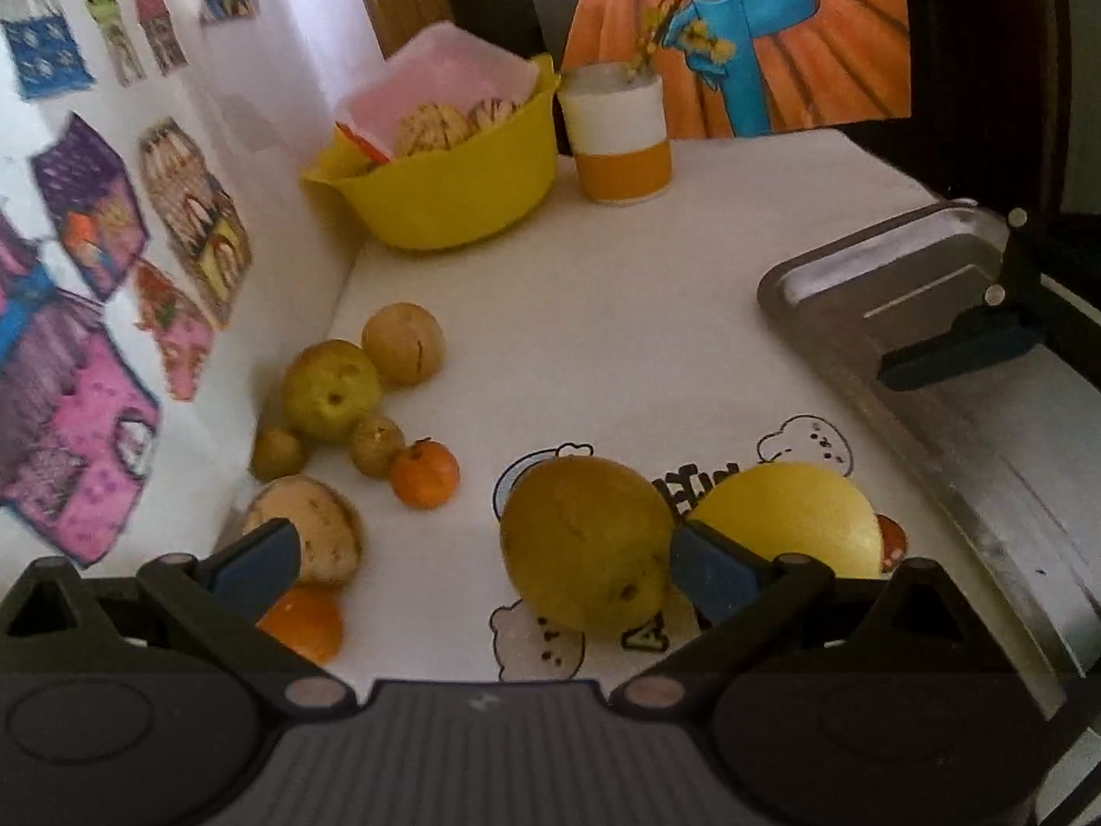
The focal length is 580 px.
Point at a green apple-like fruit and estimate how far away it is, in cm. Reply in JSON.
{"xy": [330, 386], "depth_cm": 27.0}
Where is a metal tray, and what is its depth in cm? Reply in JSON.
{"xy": [903, 280], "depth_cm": 27.2}
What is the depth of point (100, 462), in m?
0.165
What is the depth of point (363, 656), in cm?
19.8
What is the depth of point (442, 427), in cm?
29.2
